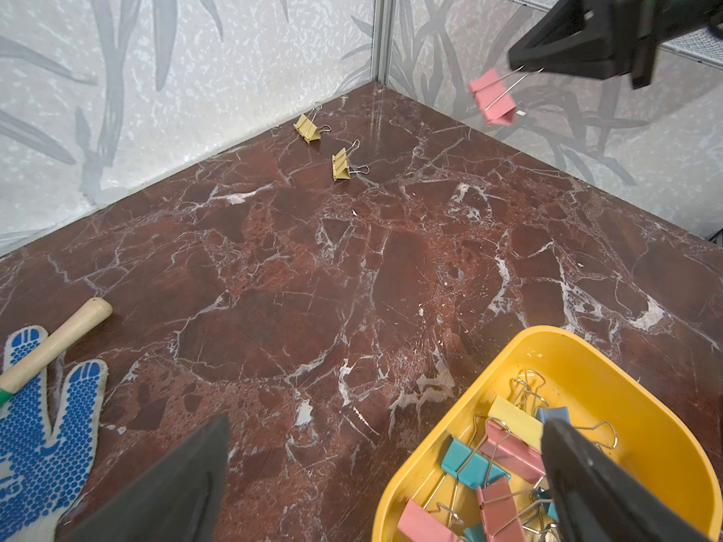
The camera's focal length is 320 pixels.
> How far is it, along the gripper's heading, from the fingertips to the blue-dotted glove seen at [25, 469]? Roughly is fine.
About 0.08 meters along the axis.
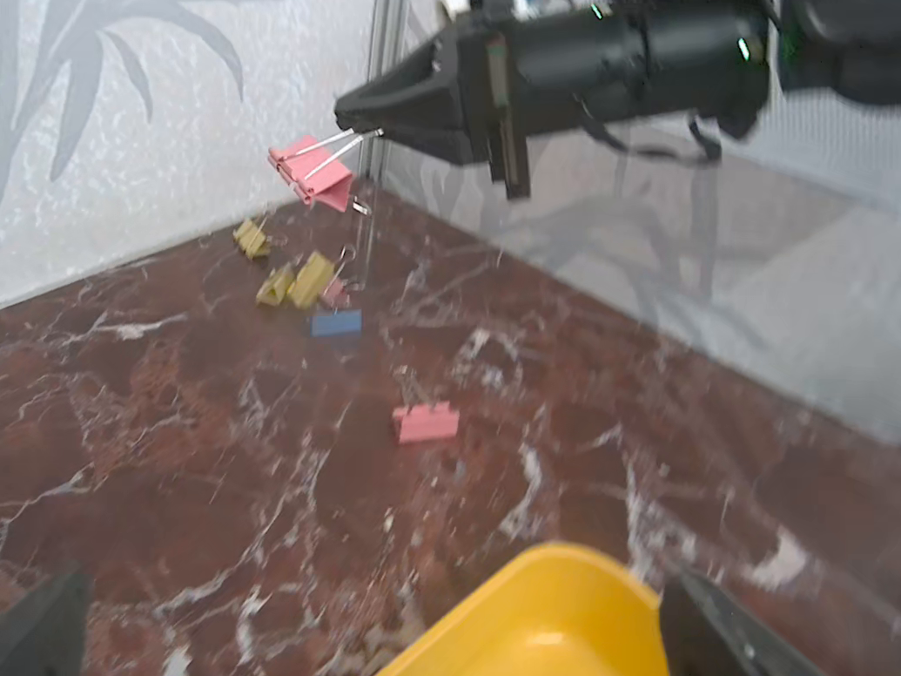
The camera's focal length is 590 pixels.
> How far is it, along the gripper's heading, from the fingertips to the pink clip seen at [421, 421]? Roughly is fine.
About 0.32 meters along the axis.
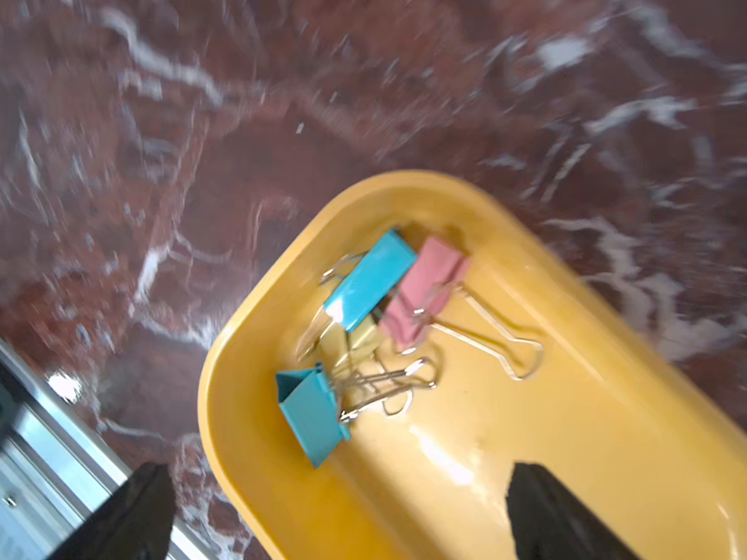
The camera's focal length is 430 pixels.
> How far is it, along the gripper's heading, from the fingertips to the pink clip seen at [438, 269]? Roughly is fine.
About 0.11 meters along the axis.
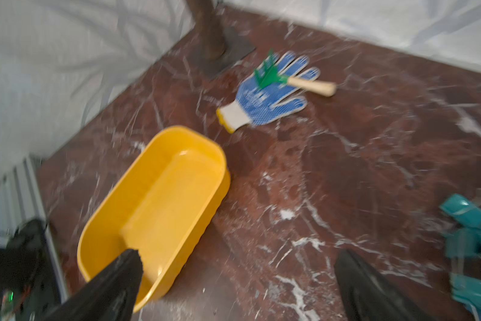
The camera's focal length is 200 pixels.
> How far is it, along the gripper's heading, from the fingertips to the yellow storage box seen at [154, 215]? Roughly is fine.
About 0.22 meters along the axis.
